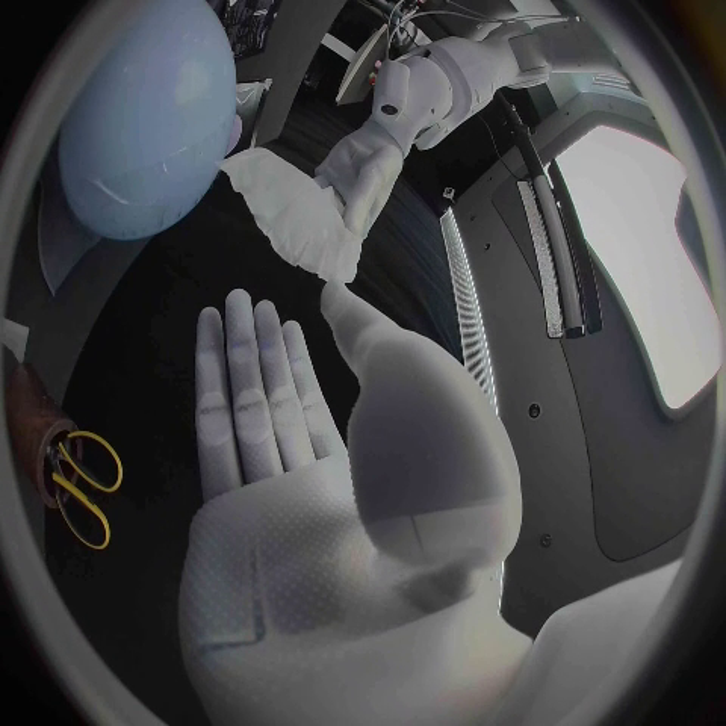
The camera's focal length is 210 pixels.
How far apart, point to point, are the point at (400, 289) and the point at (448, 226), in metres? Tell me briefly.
Just about 1.71 m.

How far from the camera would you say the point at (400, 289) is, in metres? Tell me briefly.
Approximately 1.25 m.

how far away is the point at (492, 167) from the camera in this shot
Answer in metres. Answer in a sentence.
The depth is 1.74 m.

